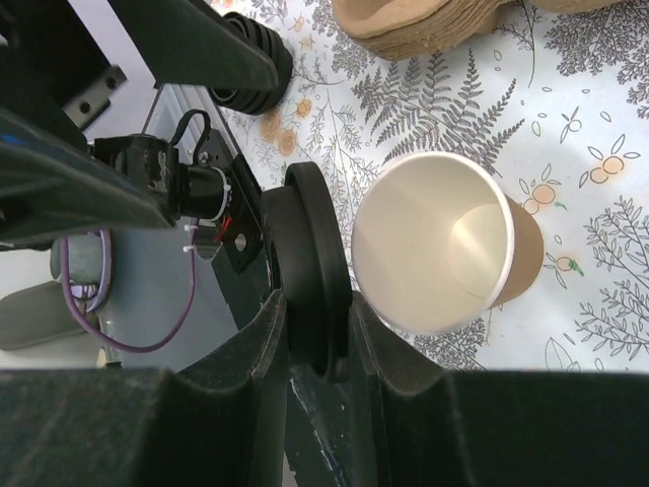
| nearer item, pixel (544, 306) vs pixel (85, 198) | pixel (85, 198) |
| pixel (311, 389) z-depth (centimeters) | 37 |
| deeper object, pixel (314, 401) vs pixel (470, 26) | pixel (314, 401) |
| distance camera to pixel (126, 166) (centimeters) | 39 |
